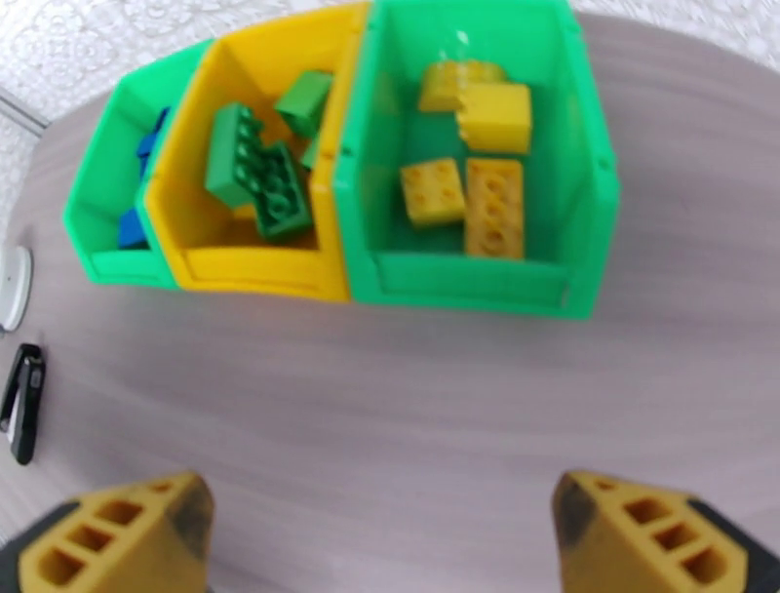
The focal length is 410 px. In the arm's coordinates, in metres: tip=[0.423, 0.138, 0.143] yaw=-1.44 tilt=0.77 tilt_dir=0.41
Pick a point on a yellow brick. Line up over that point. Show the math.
Yellow brick: at (434, 198)
Going straight down, the gripper lands at: (453, 447)
Error right in the image ≈ -0.002 m
Error up in the image ≈ 0.132 m
Image right, in the arm's axes = (cos(yaw), sin(yaw)) = (cos(-1.44), sin(-1.44)) = (0.130, -0.991)
Image up, in the arm's axes = (-sin(yaw), cos(yaw)) = (0.991, 0.130)
Move = error right × image right + error up × image up = -0.002 × (0.130, -0.991) + 0.132 × (0.991, 0.130) = (0.131, 0.019) m
Goal = tip + move = (0.423, 0.138) + (0.131, 0.019) = (0.554, 0.157) m
Distance to move = √(0.131² + 0.019²) = 0.132 m
Lined up before moving (within 0.02 m)? 0.132 ≥ 0.02, so no
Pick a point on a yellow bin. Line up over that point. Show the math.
Yellow bin: at (214, 250)
Going straight down, the gripper lands at: (453, 447)
Error right in the image ≈ -0.123 m
Error up in the image ≈ 0.107 m
Image right, in the arm's axes = (cos(yaw), sin(yaw)) = (cos(-1.44), sin(-1.44)) = (0.130, -0.991)
Image up, in the arm's axes = (-sin(yaw), cos(yaw)) = (0.991, 0.130)
Move = error right × image right + error up × image up = -0.123 × (0.130, -0.991) + 0.107 × (0.991, 0.130) = (0.090, 0.136) m
Goal = tip + move = (0.423, 0.138) + (0.090, 0.136) = (0.513, 0.274) m
Distance to move = √(0.090² + 0.136²) = 0.163 m
Lined up before moving (within 0.02 m)? 0.163 ≥ 0.02, so no
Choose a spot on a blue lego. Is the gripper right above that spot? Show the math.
Blue lego: at (131, 231)
Going straight down, the gripper lands at: (453, 447)
Error right in the image ≈ -0.228 m
Error up in the image ≈ 0.143 m
Image right, in the arm's axes = (cos(yaw), sin(yaw)) = (cos(-1.44), sin(-1.44)) = (0.130, -0.991)
Image up, in the arm's axes = (-sin(yaw), cos(yaw)) = (0.991, 0.130)
Move = error right × image right + error up × image up = -0.228 × (0.130, -0.991) + 0.143 × (0.991, 0.130) = (0.112, 0.245) m
Goal = tip + move = (0.423, 0.138) + (0.112, 0.245) = (0.535, 0.383) m
Distance to move = √(0.112² + 0.245²) = 0.269 m
Lined up (within 0.02 m)? 0.269 ≥ 0.02, so no
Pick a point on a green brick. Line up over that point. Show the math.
Green brick: at (301, 105)
Going straight down, the gripper lands at: (453, 447)
Error right in the image ≈ -0.082 m
Error up in the image ≈ 0.208 m
Image right, in the arm's axes = (cos(yaw), sin(yaw)) = (cos(-1.44), sin(-1.44)) = (0.130, -0.991)
Image up, in the arm's axes = (-sin(yaw), cos(yaw)) = (0.991, 0.130)
Move = error right × image right + error up × image up = -0.082 × (0.130, -0.991) + 0.208 × (0.991, 0.130) = (0.195, 0.108) m
Goal = tip + move = (0.423, 0.138) + (0.195, 0.108) = (0.618, 0.246) m
Distance to move = √(0.195² + 0.108²) = 0.223 m
Lined up before moving (within 0.02 m)? 0.223 ≥ 0.02, so no
